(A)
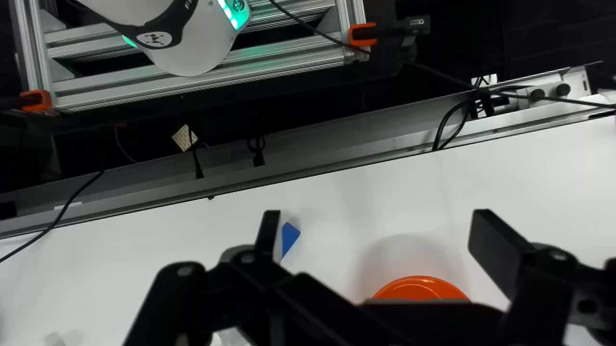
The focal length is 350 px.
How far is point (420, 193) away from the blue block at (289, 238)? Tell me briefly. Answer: The vector from point (420, 193) to the blue block at (289, 238) has a length of 22.3 centimeters.
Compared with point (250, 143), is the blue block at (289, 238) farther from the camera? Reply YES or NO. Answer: NO.
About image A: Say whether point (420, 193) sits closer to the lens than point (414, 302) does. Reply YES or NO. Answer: NO.
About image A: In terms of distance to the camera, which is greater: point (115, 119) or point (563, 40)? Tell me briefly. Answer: When point (115, 119) and point (563, 40) are compared by camera distance, the farther is point (563, 40).
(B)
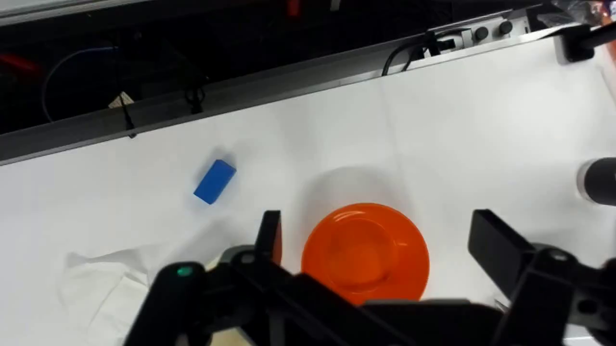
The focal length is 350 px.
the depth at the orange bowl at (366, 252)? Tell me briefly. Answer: The camera is separated from the orange bowl at (366, 252) by 53.6 centimeters.
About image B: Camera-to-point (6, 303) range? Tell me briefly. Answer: The z-distance from the camera to point (6, 303) is 53.6 centimeters.
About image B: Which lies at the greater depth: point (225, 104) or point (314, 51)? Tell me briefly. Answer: Out of point (225, 104) and point (314, 51), the one further from the camera is point (314, 51).
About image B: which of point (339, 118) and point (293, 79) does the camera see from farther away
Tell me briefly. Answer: Seen from the camera, of point (339, 118) and point (293, 79) the further one is point (293, 79).
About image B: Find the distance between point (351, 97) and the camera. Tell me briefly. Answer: Relative to the camera, point (351, 97) sits at a depth of 53.2 centimeters.
